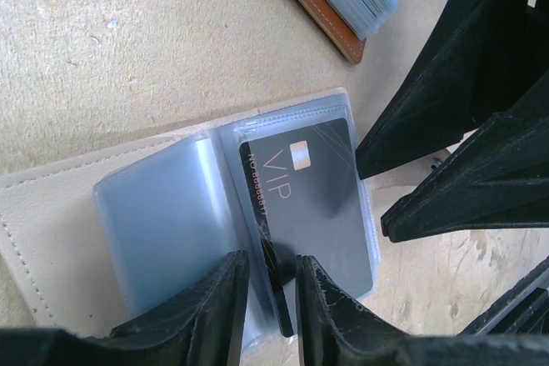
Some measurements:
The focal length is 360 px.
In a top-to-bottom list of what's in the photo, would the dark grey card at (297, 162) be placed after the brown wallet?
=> Yes
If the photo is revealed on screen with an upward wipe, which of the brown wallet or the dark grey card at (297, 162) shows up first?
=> The dark grey card
